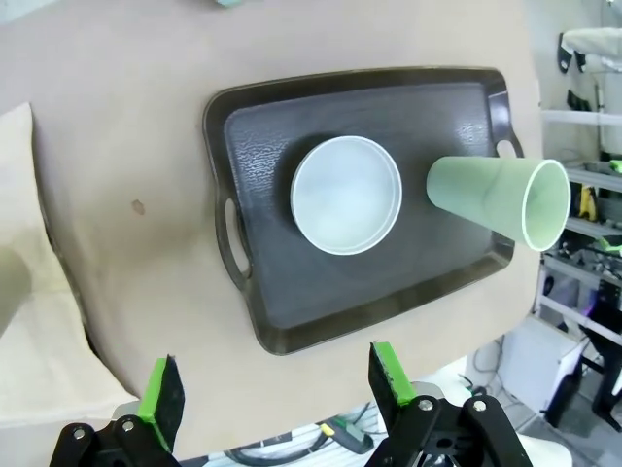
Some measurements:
Input: which is nearer, the spot at (236, 424) or the white bowl at (345, 196)
Output: white bowl at (345, 196)
Input: If I'm looking through this camera, how far away is the pale-green cup at (500, 199), in millimetres? Digits only.
Output: 293
Input: I want the one farther from the camera, the spot at (433, 436) or the spot at (253, 144).
Output: spot at (253, 144)
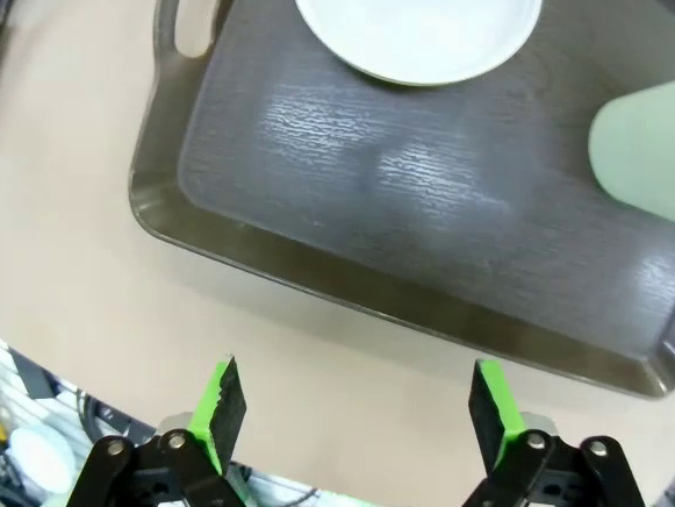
Input: which is nearer, the pale-green cup at (654, 157) or the spot at (439, 371)
Output: pale-green cup at (654, 157)
Input: If I'm looking through this camera, how far away is the spot at (218, 58), in millimetres? Digits only.
Output: 221
Input: I want the one farther from the camera, the spot at (64, 238) or the spot at (48, 430).
Output: spot at (48, 430)
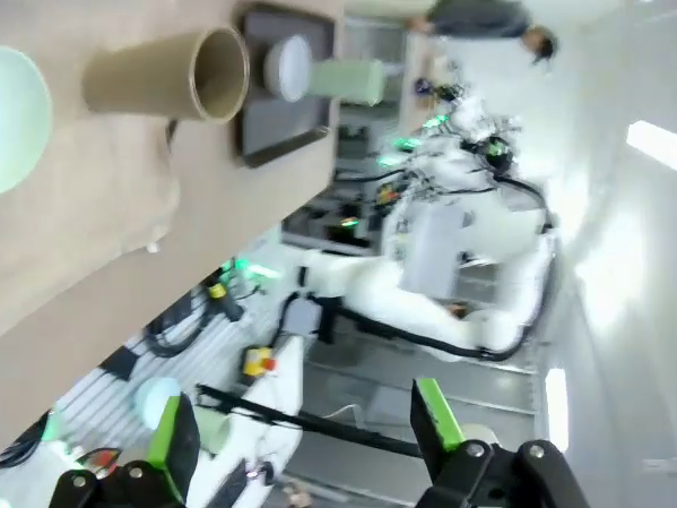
Input: which is nearer, the spot at (332, 273) or the tan cup at (170, 75)
Output: tan cup at (170, 75)
Input: If I'm looking through this camera, how far away is the spot at (670, 135), in millimetres? Digits only.
Output: 2005
Input: I want the one farther from the camera, the spot at (267, 457) or the spot at (592, 289).
Output: spot at (592, 289)
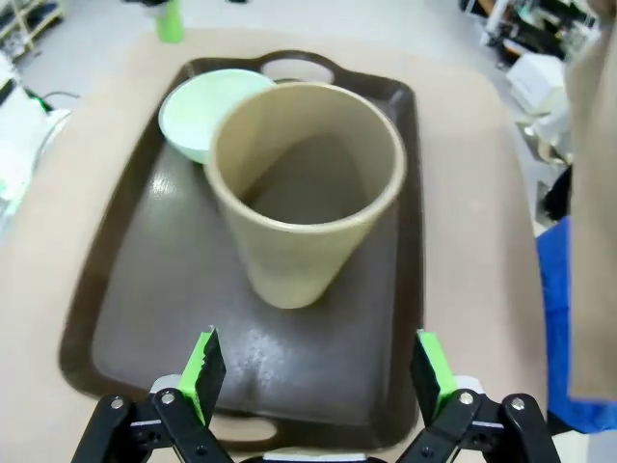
Input: which is nearer, the spot at (145, 189) or the tan cup at (308, 188)
Output: tan cup at (308, 188)
Input: If I'm looking through this camera, how far away is the spot at (520, 252), in millimetres? Digits only.
Output: 328
Input: I want the one farther from the camera, the spot at (444, 44) or the spot at (348, 138).
Output: spot at (444, 44)
